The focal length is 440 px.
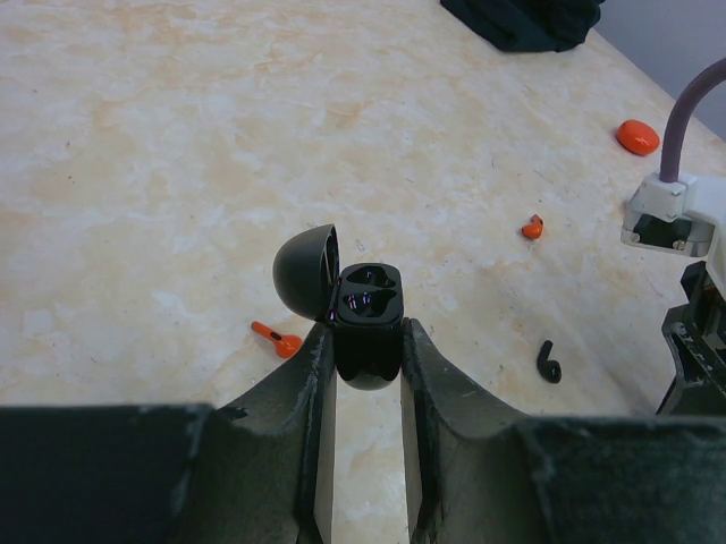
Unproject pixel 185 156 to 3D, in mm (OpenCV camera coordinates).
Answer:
(-137, -87, 330)

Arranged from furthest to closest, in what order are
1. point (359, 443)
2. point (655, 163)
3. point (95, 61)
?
point (655, 163)
point (95, 61)
point (359, 443)

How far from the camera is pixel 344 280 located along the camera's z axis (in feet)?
0.443

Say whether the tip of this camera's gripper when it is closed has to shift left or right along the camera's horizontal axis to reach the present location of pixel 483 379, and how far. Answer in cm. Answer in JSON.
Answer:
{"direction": "right", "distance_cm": 7.5}

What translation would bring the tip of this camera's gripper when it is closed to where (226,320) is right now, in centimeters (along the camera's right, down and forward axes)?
(-8.7, 1.0, 11.9)

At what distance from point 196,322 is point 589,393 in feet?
0.881

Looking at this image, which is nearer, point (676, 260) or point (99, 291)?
point (99, 291)

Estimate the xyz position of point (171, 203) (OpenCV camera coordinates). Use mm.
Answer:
(-136, -48, 304)

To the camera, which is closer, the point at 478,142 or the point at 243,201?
the point at 243,201

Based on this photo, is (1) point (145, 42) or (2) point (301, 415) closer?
(2) point (301, 415)

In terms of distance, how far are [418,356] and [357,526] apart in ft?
0.523

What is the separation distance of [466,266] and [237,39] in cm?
31.6

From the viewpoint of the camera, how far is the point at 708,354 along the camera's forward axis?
0.731 ft

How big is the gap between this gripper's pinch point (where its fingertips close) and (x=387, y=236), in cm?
19.8

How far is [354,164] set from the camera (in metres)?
0.375

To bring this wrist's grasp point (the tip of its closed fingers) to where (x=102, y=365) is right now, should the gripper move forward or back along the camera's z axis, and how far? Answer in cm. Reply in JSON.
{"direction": "forward", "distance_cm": 8.5}

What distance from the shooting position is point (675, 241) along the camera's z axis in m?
0.226

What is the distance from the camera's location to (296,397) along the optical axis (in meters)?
0.084

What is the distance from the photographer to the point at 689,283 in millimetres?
259

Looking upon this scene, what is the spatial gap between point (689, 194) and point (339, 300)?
0.201 m

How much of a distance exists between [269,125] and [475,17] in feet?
1.222

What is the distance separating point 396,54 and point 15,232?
0.403 meters

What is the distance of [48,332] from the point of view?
236mm

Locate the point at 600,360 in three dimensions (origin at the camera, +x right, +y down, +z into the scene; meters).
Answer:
(0.174, 0.066, 0.331)

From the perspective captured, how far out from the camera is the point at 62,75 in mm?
342

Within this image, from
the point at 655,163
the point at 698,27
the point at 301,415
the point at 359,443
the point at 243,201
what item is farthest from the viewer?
the point at 698,27

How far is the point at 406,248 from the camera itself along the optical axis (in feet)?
1.113
